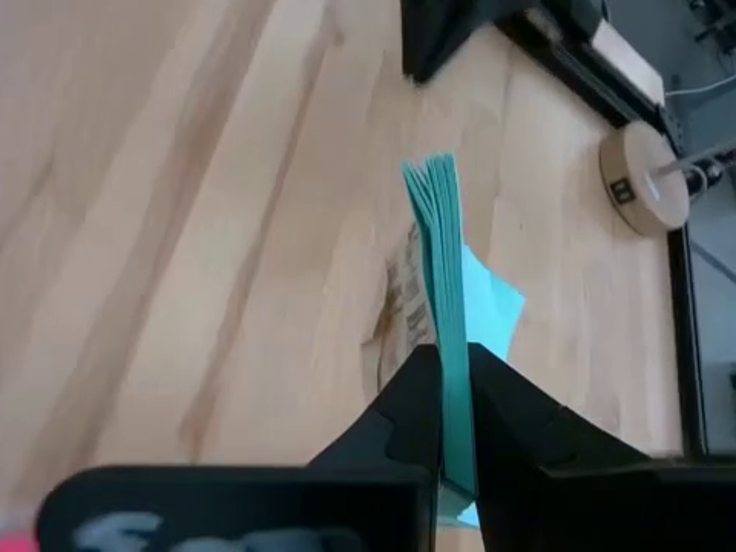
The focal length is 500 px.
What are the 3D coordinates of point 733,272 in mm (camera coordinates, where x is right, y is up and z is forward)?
(2006, 22, 2594)

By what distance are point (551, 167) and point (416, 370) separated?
18.65 inches

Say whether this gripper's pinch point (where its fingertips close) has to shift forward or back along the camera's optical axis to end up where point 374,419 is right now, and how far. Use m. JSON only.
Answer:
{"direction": "back", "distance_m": 0.037}

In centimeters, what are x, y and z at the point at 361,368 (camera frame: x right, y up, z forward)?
(-0.4, -6.0, 32.5)

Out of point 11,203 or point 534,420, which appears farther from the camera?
point 11,203

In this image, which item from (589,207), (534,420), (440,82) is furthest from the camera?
(589,207)

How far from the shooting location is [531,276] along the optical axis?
0.442 m

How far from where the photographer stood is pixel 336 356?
318 millimetres

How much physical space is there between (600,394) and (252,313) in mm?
336

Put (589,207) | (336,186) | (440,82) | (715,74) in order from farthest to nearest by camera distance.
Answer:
1. (715,74)
2. (589,207)
3. (440,82)
4. (336,186)

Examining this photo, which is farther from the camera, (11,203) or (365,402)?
(365,402)

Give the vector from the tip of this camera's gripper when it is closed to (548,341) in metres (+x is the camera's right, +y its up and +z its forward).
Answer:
(0.143, -0.038, 0.324)

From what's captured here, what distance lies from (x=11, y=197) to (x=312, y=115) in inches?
7.43

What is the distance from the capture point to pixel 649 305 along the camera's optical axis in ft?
1.778

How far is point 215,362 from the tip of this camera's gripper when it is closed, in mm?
199

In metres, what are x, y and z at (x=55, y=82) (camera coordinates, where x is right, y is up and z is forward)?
(-0.166, 0.103, 0.275)

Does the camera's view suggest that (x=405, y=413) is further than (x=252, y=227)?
No

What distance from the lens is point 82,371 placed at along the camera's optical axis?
0.801 ft

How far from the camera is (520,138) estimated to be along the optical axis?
49.2cm

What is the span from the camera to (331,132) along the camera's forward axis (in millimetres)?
365

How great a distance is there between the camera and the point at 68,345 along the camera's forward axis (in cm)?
24.4

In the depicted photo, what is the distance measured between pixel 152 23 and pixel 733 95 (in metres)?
3.814

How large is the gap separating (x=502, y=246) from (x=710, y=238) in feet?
8.982

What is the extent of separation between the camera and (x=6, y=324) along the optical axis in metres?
0.234

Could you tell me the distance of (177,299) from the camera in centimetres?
27.6

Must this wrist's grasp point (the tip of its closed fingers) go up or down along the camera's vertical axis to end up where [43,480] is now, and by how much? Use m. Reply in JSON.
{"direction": "down", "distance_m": 0.070}

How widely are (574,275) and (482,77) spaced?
0.215m
